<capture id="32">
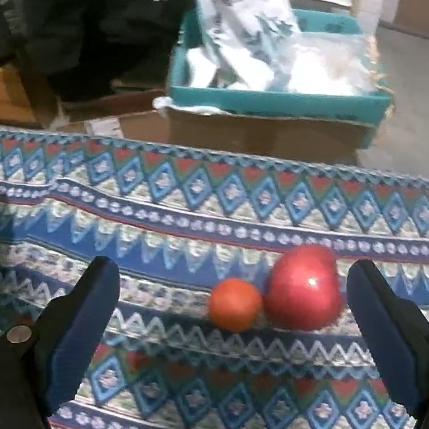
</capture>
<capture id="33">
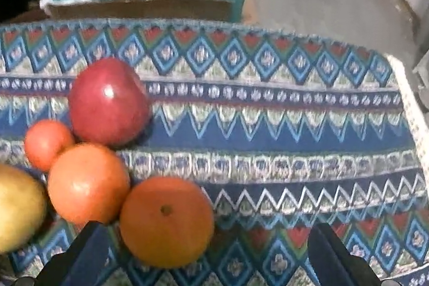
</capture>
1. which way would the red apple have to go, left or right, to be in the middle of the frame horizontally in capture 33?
Right
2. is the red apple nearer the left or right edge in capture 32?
Right
